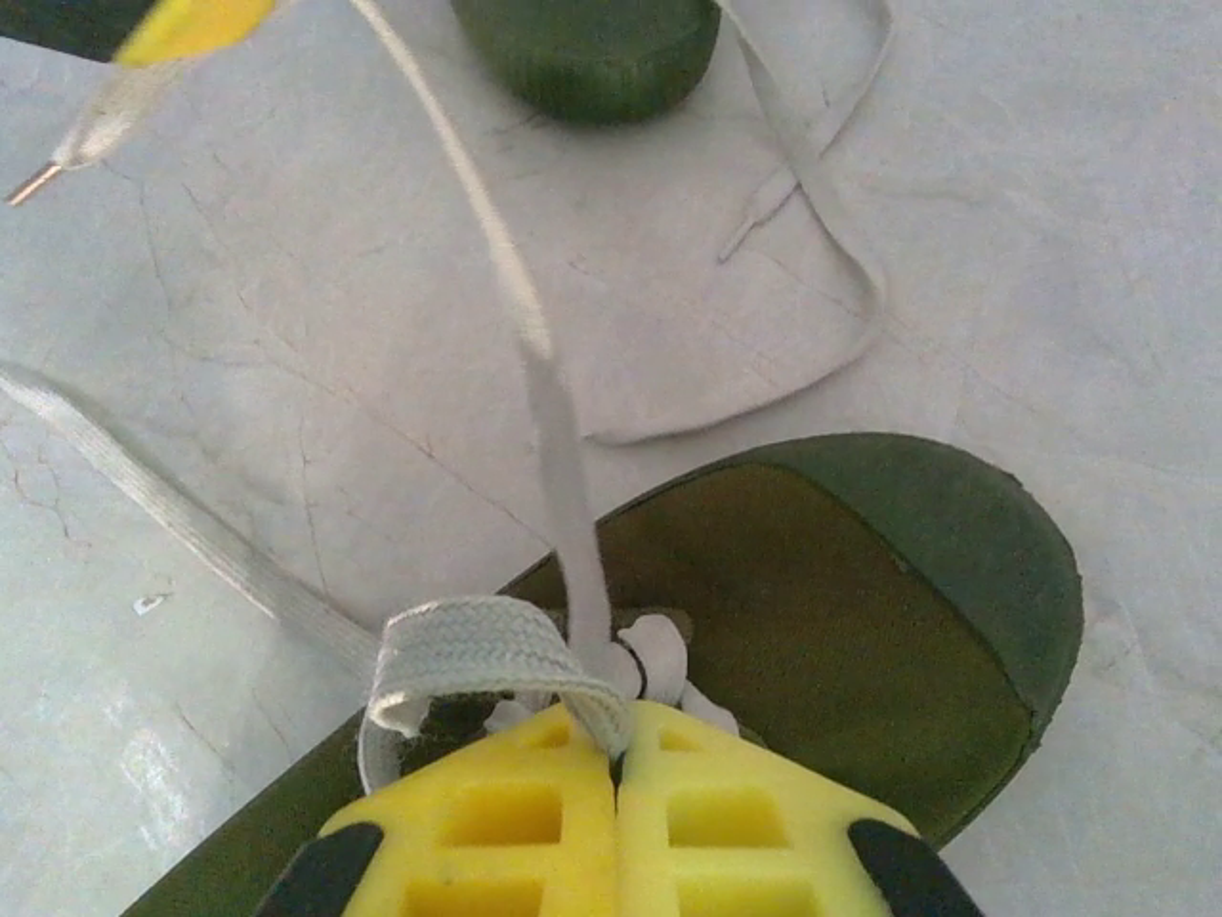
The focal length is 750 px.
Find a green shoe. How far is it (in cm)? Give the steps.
Position in the image: (592, 62)
Endpoints: (485, 62), (709, 62)
Size in pixels = 709 − 485 = 224 px
Physical size ≈ 7.8 cm
Depth = focal length × physical size ÷ size in pixels = 750 × 7.8 ÷ 224 = 26.1 cm
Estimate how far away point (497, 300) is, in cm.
25.0
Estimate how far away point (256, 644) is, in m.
0.212
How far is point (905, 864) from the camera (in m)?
0.058
